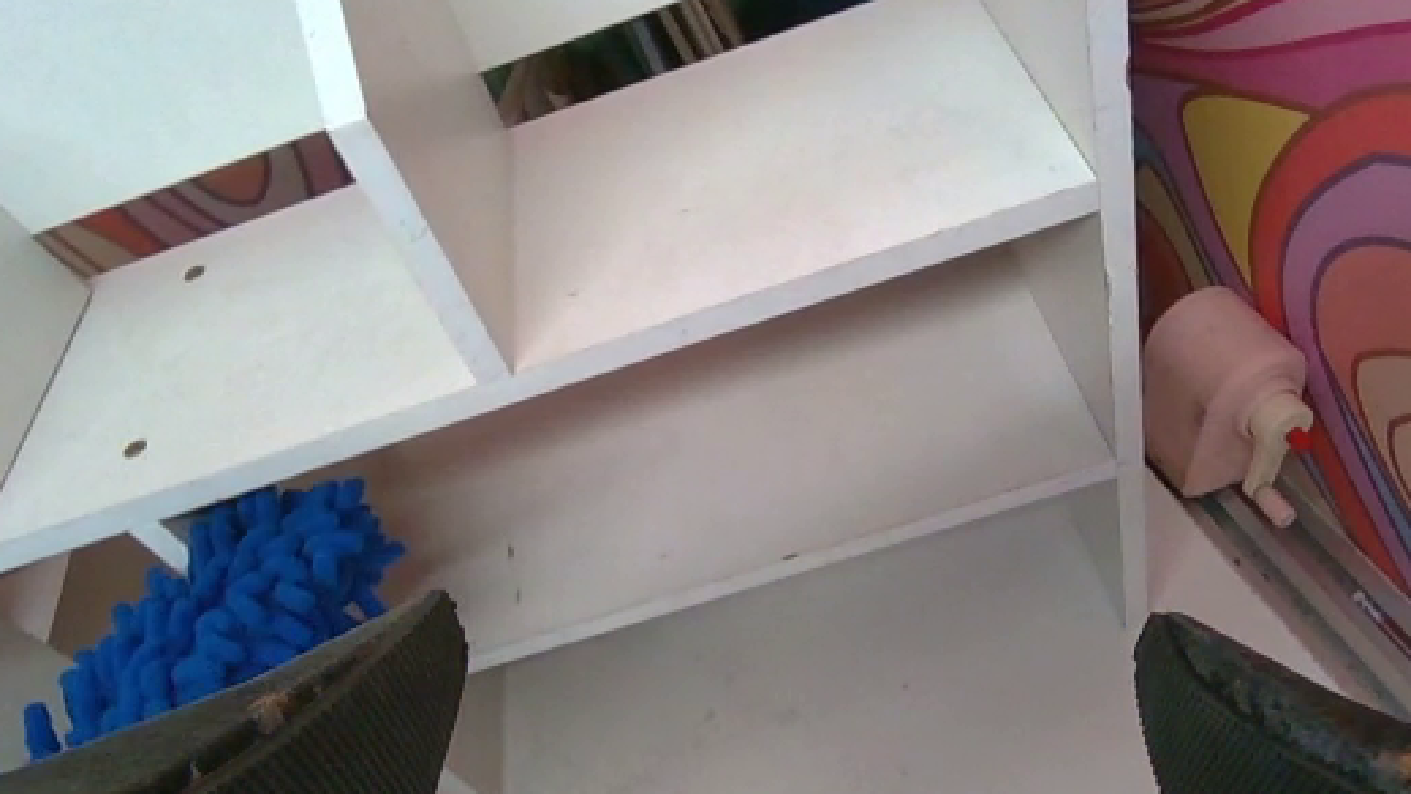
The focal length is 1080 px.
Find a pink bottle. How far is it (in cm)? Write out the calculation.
Location: (1227, 382)
Opposite edges: (1207, 492), (1244, 300)
Apparent size = √((1244 − 1207)² + (492 − 300)²) = 196 px
Actual size ≈ 9.4 cm
Depth = focal length × actual size / apparent size = 1080 × 9.4 / 196 = 51.8 cm
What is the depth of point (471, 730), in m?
0.520
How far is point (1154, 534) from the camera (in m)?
0.523
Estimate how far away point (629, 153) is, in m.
0.382
